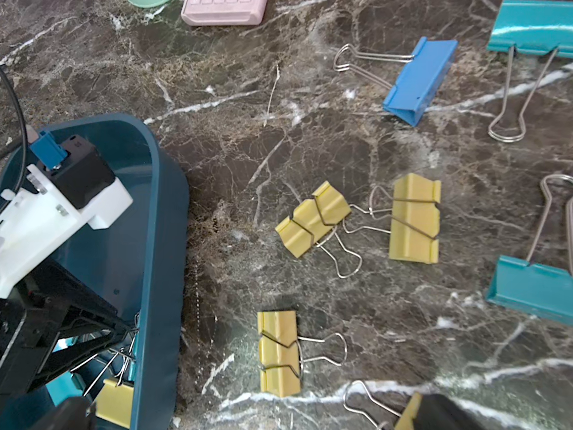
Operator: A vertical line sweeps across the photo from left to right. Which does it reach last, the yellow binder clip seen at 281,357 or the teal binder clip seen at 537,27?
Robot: the teal binder clip
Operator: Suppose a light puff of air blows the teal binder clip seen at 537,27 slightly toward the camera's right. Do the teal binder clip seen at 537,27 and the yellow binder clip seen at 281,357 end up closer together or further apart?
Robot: further apart
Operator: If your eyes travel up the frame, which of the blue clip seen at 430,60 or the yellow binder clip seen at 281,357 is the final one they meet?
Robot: the blue clip
